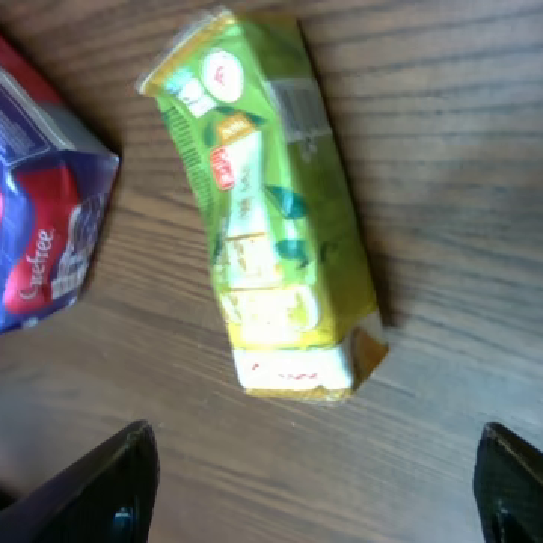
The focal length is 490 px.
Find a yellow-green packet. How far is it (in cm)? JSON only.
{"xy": [233, 85], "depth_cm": 15.1}
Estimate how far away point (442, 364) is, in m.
0.199
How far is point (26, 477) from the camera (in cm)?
47.5
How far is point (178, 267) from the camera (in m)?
0.253
